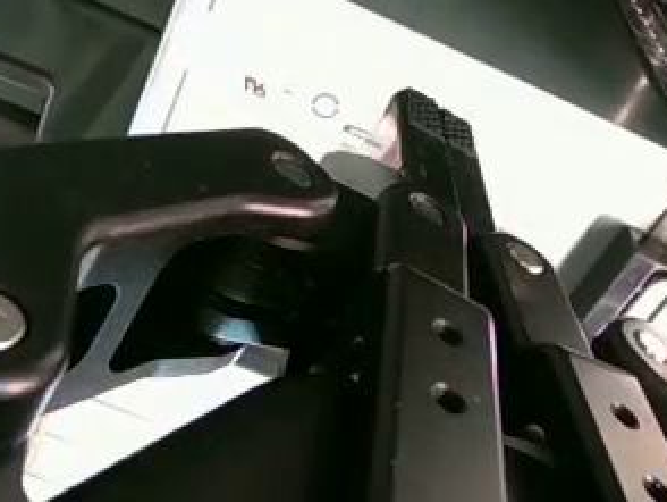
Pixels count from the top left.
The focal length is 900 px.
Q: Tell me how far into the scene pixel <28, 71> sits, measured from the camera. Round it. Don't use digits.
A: twenty-two centimetres
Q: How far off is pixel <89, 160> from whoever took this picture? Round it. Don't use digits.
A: ten centimetres
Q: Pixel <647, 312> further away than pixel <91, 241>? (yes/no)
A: yes
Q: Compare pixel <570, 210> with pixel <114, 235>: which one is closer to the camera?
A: pixel <114, 235>
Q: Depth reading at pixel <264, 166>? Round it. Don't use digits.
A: eleven centimetres
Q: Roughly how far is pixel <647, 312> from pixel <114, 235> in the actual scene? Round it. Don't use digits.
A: seventeen centimetres
